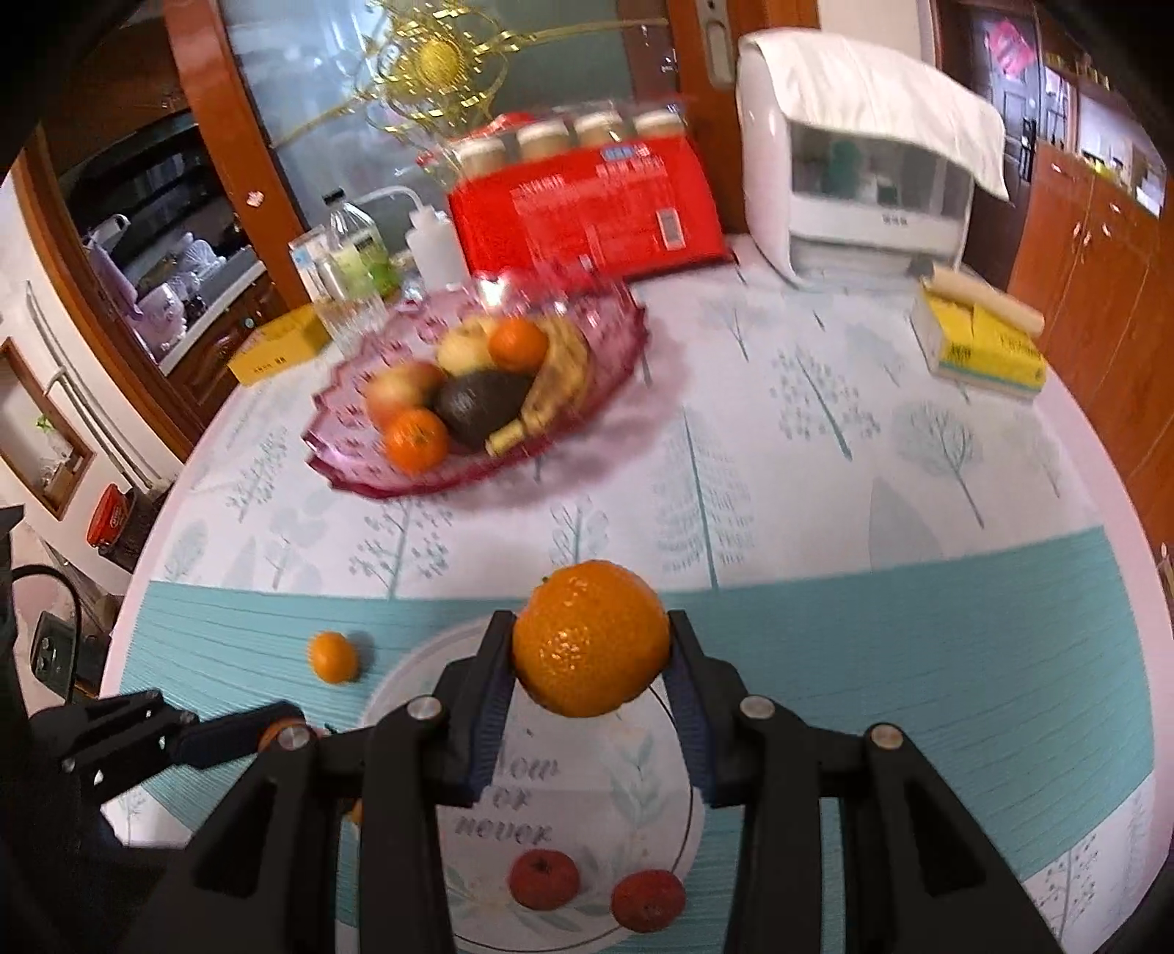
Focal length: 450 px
**Moving straight from the camera at a steady speed, which of the yellow-orange citrus fruit seen at (593, 630) or the red package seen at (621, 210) would be reached later?**
The red package.

**If the yellow-orange citrus fruit seen at (593, 630) were perfectly sharp in this shot, would any blur on the red package come from it being behind the focus or in front of the focus?**
Behind the focus.

